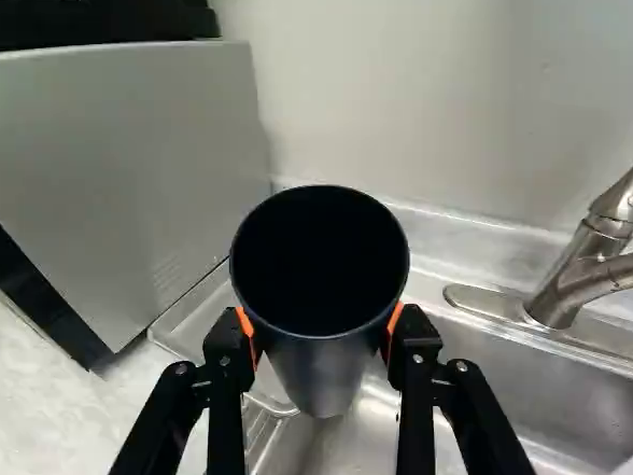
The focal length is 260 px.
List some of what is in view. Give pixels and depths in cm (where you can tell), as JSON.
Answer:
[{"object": "dark cup", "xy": [325, 373]}, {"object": "metal tray", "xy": [209, 305], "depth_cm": 38.7}]

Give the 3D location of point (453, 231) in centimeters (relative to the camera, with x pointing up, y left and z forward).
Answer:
(1.0, -23.1, 42.9)

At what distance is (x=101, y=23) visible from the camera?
0.779 feet

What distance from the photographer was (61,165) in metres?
0.214

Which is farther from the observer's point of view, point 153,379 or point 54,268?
point 153,379

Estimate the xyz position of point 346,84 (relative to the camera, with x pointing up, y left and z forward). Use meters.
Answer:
(0.238, -0.046, 0.408)

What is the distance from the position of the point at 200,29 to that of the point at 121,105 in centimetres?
17.2

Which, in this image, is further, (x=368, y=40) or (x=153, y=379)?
(x=368, y=40)

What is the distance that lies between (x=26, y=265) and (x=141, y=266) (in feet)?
0.332

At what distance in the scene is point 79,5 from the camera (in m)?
0.219

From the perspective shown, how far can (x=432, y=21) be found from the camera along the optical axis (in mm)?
326

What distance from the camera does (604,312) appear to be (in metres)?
0.367

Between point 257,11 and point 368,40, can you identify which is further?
point 257,11

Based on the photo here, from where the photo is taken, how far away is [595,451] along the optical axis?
339mm

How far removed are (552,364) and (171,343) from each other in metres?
0.507

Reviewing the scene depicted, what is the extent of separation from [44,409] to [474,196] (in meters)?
0.635

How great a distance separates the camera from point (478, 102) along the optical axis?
349 mm

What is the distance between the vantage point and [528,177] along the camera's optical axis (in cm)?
36.7
